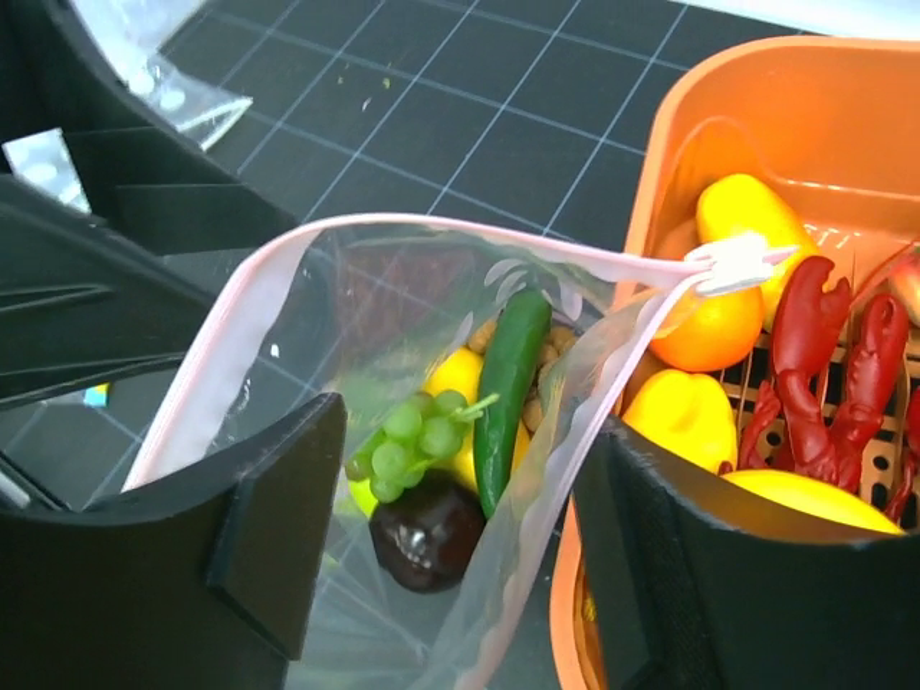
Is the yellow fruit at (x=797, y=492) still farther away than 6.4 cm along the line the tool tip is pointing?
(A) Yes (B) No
(B) No

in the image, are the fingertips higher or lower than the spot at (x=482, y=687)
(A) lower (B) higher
(B) higher

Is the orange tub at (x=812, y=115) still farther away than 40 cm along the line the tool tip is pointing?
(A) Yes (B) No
(B) No

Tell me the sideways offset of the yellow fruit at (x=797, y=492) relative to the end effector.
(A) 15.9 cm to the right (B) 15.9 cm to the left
(A) 15.9 cm to the right

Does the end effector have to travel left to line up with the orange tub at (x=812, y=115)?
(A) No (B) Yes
(A) No

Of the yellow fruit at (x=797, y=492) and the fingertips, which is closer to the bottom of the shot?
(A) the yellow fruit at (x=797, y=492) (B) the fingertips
(A) the yellow fruit at (x=797, y=492)

